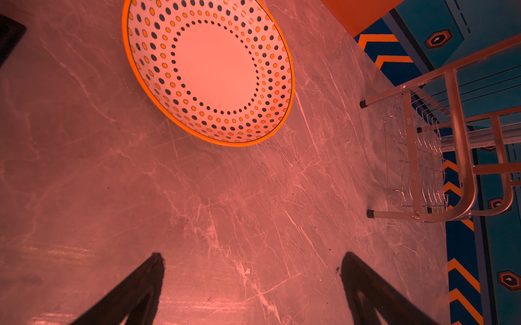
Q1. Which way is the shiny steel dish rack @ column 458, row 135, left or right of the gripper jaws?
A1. Right

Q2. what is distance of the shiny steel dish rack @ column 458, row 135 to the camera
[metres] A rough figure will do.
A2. ~0.27 meters

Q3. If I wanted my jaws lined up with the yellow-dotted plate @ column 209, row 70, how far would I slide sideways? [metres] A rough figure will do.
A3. Left by 0.06 meters

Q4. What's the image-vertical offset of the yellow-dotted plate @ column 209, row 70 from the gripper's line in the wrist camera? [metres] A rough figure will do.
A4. Up by 0.08 meters

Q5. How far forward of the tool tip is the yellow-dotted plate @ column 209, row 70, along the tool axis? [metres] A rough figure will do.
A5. ~0.18 meters

